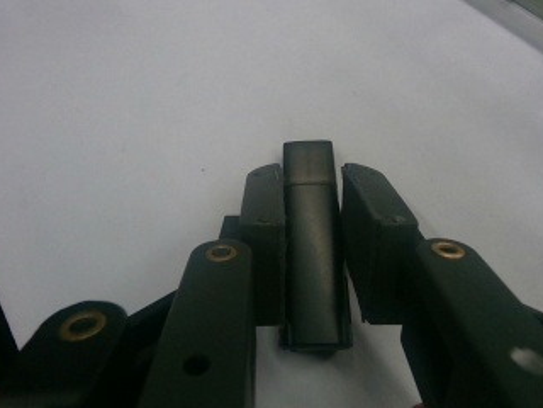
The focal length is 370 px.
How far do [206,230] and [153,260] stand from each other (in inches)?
0.69

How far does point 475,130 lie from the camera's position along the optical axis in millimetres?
123

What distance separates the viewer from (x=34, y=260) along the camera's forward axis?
112mm

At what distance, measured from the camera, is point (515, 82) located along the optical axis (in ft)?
0.428

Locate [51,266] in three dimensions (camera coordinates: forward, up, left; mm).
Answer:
(111, -18, 65)

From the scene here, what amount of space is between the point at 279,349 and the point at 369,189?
0.046 metres

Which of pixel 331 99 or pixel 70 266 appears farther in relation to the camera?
pixel 331 99

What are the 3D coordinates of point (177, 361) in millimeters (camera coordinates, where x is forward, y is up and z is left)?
(50, -21, 13)

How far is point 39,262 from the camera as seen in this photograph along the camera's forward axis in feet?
0.367

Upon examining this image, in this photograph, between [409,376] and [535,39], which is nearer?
[409,376]

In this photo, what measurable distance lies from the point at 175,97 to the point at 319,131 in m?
0.054

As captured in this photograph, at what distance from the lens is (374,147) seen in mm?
122

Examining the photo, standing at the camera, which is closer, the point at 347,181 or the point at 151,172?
the point at 347,181

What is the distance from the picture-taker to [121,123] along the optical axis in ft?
0.434

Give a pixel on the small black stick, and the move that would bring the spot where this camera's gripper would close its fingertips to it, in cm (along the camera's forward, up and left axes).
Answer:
(313, 237), offset (-1.9, -0.2, 0.3)

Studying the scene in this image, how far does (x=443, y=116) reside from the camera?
0.412 feet

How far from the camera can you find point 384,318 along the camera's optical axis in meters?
0.082

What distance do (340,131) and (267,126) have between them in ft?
0.082
